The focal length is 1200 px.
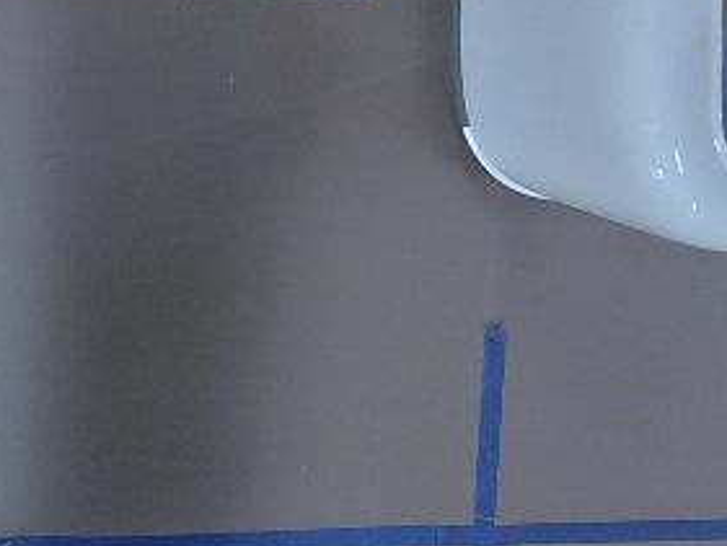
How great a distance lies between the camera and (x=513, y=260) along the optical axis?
524 mm

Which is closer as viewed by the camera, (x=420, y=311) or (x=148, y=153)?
(x=148, y=153)

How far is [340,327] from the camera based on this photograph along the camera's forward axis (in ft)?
1.68

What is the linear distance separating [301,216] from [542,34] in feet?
0.44

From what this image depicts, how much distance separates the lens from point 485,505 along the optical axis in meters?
0.55

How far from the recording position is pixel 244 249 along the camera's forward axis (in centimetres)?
49.4

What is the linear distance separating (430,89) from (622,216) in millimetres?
128

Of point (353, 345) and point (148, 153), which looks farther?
point (353, 345)

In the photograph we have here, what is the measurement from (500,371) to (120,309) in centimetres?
16.6

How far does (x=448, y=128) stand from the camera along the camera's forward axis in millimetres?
504

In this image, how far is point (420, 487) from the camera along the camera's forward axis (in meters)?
0.54

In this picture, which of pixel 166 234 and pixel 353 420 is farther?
pixel 353 420

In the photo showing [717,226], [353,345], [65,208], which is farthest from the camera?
[353,345]

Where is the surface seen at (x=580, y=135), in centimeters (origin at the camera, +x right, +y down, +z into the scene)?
(6.8, -4.4, 39.2)

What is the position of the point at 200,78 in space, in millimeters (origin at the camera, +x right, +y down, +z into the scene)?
(-65, -78, 474)

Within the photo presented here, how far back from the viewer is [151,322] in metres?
0.49

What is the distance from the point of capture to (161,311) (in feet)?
1.61

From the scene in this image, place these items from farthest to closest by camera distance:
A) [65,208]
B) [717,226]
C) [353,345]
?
[353,345] → [65,208] → [717,226]

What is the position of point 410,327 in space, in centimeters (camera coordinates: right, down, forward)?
(1.9, 2.3, 51.9)

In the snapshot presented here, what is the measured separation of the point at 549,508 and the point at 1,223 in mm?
270

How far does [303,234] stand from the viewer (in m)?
0.50

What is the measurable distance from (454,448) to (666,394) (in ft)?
0.32

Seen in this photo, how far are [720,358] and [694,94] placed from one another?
238 mm
